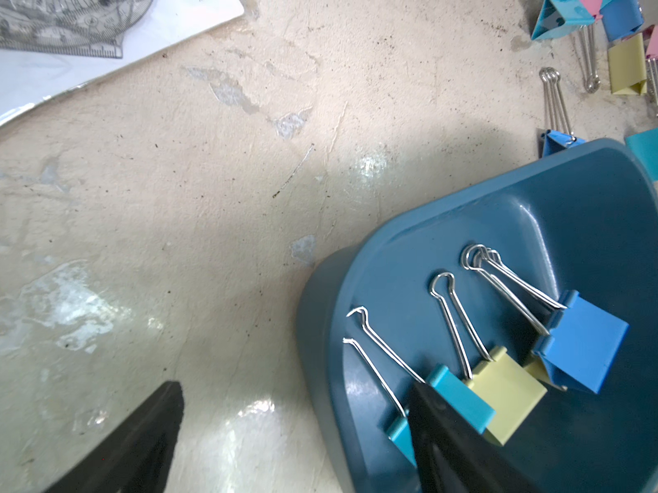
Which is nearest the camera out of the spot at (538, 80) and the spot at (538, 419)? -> the spot at (538, 419)
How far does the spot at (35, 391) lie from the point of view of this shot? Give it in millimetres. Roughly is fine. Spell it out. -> ninety-seven millimetres
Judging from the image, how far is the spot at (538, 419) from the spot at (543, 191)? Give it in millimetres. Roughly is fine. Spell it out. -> one hundred forty-four millimetres
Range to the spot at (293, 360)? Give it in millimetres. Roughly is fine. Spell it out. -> one hundred forty-two millimetres
